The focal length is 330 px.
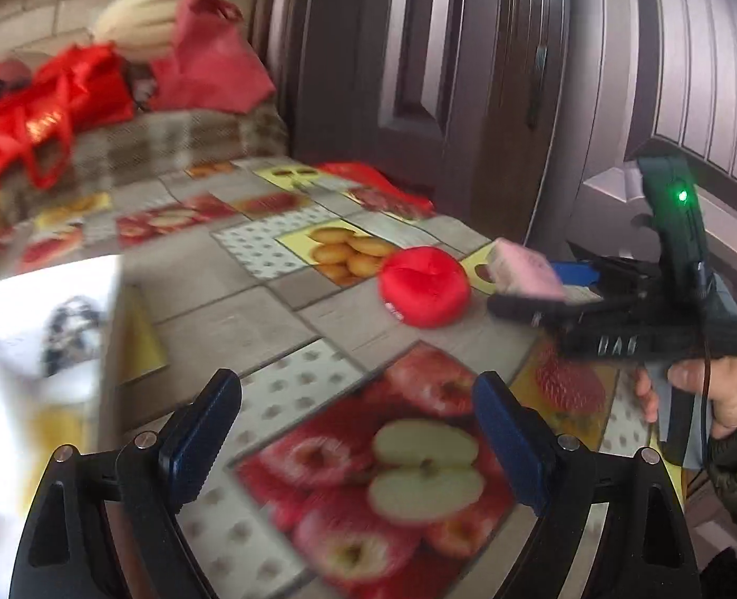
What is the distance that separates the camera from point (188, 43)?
1.511 feet

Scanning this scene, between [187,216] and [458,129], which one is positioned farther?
[458,129]

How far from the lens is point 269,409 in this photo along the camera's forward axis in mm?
176

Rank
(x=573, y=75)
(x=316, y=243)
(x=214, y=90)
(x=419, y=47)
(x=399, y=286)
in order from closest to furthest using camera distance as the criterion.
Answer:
(x=399, y=286) < (x=316, y=243) < (x=573, y=75) < (x=214, y=90) < (x=419, y=47)

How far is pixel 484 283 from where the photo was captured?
0.320 meters

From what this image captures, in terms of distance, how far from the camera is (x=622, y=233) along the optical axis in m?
0.458

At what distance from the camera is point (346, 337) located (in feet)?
0.773

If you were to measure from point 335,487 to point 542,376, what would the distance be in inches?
6.76

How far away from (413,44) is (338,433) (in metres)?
0.838

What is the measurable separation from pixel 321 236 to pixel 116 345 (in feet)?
0.819

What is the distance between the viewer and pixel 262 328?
0.233m

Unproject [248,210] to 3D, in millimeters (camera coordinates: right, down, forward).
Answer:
(-160, -119, 402)

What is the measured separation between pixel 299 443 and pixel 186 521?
0.076 metres

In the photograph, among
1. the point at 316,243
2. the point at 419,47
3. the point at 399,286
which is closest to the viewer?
the point at 399,286

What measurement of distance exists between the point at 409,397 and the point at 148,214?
422 mm

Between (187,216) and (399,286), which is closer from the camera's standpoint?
(399,286)

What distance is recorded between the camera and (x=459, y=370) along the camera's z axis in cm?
21.9

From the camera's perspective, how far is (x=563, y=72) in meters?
0.342

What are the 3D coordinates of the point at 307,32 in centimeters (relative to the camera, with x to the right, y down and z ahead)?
(-14.7, -67.2, 60.6)

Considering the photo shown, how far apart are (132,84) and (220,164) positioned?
416 mm

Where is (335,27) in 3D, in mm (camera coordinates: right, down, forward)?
(-80, -726, 639)

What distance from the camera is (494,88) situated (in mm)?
423
